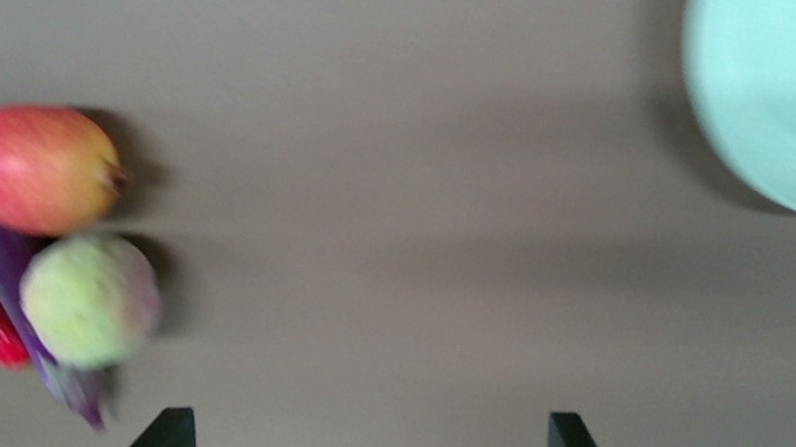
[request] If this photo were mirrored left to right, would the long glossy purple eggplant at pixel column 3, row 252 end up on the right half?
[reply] yes
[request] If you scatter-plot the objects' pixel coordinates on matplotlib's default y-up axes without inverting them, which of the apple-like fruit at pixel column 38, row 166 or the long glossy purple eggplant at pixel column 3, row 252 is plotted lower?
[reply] the apple-like fruit
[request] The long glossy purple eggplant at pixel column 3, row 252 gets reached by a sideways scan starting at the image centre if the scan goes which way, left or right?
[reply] left
